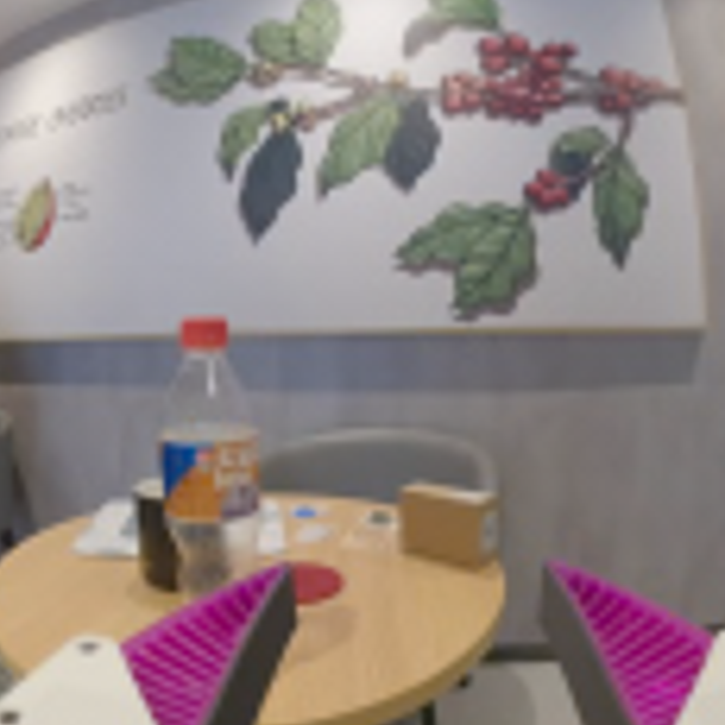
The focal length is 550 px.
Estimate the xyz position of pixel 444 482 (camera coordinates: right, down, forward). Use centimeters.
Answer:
(19.2, 28.6, 128.7)

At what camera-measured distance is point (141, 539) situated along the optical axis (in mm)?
475

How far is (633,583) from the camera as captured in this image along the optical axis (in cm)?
144.2

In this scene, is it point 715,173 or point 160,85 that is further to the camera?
point 160,85

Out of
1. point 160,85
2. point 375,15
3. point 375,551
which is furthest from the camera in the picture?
point 160,85

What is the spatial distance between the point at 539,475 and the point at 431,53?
125.3 centimetres

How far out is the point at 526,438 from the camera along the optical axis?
146.4cm

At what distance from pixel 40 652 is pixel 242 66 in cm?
166.5

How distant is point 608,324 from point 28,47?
2541 millimetres

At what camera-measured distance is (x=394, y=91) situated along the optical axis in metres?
1.440

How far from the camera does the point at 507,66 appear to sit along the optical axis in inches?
54.11

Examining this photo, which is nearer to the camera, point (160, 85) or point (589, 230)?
point (589, 230)

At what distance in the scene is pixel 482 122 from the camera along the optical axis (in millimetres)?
1401

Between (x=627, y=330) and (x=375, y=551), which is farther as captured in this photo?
(x=627, y=330)

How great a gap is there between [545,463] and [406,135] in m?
0.993

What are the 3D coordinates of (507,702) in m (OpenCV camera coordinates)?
(0.373, 0.932, 1.260)

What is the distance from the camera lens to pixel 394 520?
0.705 m

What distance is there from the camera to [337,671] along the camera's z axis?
0.354 m

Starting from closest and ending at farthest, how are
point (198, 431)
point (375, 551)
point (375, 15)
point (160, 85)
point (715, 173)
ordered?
point (198, 431) < point (375, 551) < point (715, 173) < point (375, 15) < point (160, 85)

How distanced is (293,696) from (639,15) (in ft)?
6.008

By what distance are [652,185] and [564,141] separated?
279 millimetres

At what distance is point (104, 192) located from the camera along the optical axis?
1.654 meters

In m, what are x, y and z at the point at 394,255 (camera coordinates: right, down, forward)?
(0.082, -0.290, 1.473)
